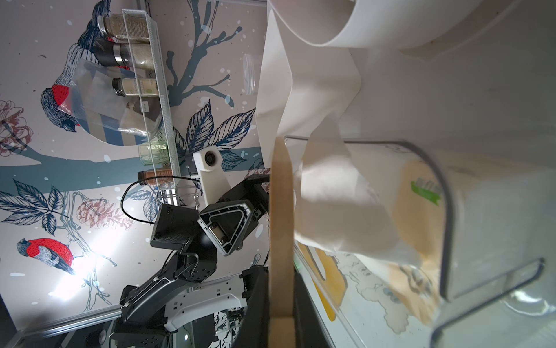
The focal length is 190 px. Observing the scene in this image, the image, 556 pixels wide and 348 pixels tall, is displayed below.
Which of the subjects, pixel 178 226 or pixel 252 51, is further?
pixel 252 51

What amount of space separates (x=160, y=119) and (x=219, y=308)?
50.3 cm

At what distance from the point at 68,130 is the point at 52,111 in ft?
0.183

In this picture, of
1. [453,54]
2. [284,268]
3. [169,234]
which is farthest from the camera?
[169,234]

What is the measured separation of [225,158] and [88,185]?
17.55 inches

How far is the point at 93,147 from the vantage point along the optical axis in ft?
2.029

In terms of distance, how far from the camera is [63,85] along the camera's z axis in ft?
1.813

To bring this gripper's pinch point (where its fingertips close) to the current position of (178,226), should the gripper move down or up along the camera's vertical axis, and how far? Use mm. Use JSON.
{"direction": "down", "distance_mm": 26}

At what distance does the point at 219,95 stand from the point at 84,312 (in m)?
0.924

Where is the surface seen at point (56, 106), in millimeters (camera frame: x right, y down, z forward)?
(-641, -175, 562)

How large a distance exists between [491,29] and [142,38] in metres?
0.653

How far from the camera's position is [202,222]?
24.2 cm

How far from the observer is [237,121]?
715mm

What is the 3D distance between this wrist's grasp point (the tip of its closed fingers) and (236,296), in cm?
47.5

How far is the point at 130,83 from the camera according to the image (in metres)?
0.509

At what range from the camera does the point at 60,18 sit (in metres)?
0.511

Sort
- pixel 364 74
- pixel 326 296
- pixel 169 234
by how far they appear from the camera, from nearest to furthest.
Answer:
pixel 364 74, pixel 169 234, pixel 326 296

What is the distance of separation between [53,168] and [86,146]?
114mm

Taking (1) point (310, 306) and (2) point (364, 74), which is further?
(2) point (364, 74)

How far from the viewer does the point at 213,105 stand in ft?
2.222

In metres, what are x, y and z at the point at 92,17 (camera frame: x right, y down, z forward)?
(-0.503, -0.388, 0.526)

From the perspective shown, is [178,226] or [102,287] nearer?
[178,226]

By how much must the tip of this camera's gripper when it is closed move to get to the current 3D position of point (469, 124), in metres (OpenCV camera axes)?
(0.138, -0.083, 0.047)

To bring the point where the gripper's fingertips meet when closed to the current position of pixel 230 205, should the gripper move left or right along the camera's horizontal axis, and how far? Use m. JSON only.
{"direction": "left", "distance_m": 0.055}

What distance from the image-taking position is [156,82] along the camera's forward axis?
0.523 meters

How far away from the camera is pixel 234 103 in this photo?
695 mm

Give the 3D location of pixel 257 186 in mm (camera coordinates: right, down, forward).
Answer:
(-32, 20, 299)
